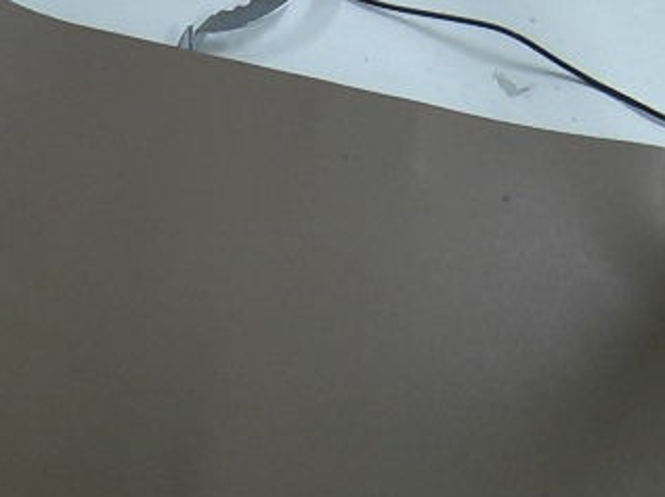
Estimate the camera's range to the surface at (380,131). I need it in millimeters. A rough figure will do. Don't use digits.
three hundred eighty millimetres

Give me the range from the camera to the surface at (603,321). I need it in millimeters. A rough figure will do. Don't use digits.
three hundred fifty-six millimetres

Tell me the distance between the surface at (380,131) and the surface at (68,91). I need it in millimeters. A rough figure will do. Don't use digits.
one hundred eighteen millimetres

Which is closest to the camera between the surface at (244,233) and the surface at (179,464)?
the surface at (179,464)

